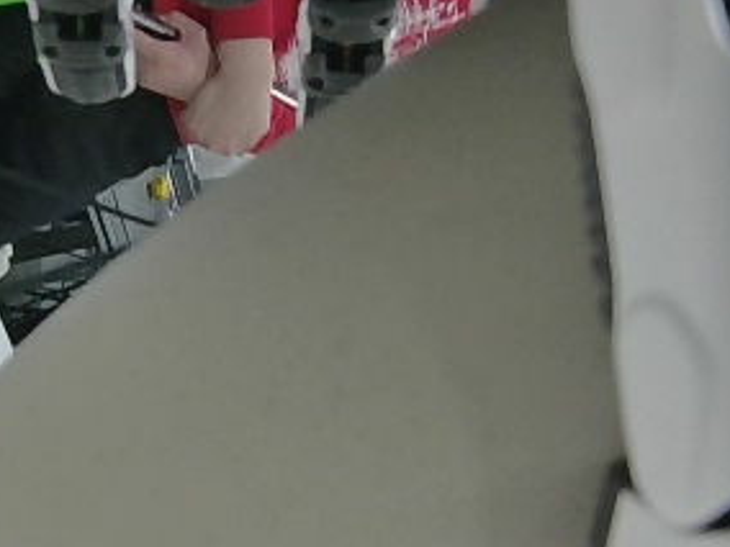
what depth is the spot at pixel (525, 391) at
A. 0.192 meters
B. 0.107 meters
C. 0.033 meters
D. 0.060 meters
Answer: B
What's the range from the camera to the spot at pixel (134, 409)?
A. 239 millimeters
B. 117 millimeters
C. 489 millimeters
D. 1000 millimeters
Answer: B
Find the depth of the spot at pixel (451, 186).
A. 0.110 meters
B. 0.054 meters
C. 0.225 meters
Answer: A
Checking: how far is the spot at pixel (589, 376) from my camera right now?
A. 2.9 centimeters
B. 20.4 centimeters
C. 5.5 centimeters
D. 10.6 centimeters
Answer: D
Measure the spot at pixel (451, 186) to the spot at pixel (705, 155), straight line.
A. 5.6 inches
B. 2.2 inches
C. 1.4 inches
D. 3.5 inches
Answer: C
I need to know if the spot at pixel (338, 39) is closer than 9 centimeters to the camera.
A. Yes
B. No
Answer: B
